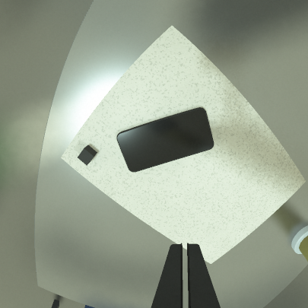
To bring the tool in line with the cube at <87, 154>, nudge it left.
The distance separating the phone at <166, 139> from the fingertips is 23 cm.
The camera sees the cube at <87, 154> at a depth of 31 cm.
